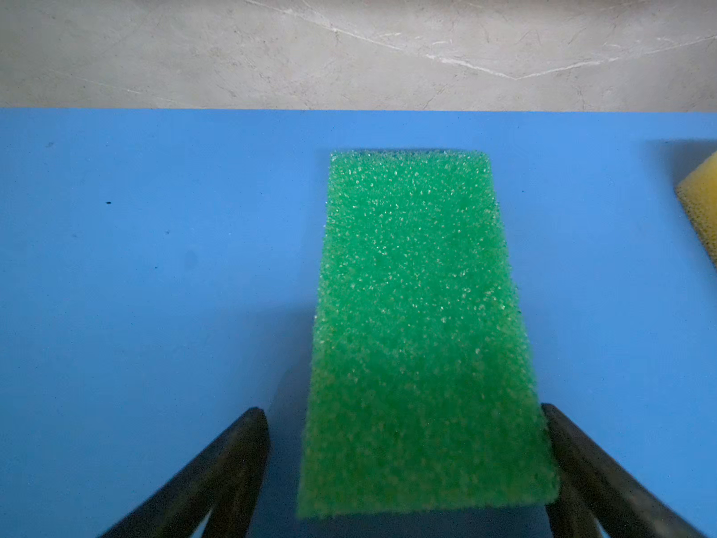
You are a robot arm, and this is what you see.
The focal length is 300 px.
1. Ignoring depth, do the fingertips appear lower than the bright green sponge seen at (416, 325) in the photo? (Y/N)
Y.
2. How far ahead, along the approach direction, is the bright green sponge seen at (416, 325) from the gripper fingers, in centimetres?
The remaining forward travel before the fingers are even with the bright green sponge seen at (416, 325) is 1.2 centimetres.
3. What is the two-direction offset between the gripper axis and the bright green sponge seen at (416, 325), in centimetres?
The sideways and vertical offset from the gripper's axis to the bright green sponge seen at (416, 325) is 0.5 centimetres right and 2.8 centimetres up.
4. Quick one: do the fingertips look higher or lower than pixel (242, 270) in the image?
The fingertips are lower in the image.
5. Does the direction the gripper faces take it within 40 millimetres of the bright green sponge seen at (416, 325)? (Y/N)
Y
